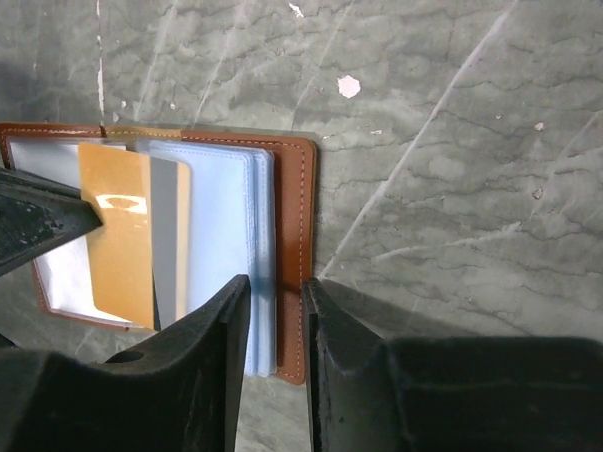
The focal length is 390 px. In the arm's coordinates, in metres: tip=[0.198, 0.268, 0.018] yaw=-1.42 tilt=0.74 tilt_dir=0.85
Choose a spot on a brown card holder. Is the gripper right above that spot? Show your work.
Brown card holder: pixel (295, 152)
Spot straight below the gripper: (289, 276)
Offset right in the picture: about 0.001 m
Offset up in the picture: about 0.047 m
Picture right, in the arm's axes = (cos(yaw), sin(yaw)) = (cos(-1.42), sin(-1.42)) = (0.150, -0.989)
Picture up, in the arm's axes = (-sin(yaw), cos(yaw)) = (0.989, 0.150)
Move = offset right * picture right + offset up * picture up = 0.001 * (0.150, -0.989) + 0.047 * (0.989, 0.150) = (0.047, 0.006) m
Goal = tip + move = (0.198, 0.268) + (0.047, 0.006) = (0.245, 0.274) m
Length of the move = sqrt(0.047^2 + 0.006^2) = 0.047 m
Lined up (within 0.02 m)? 0.047 >= 0.02, so no
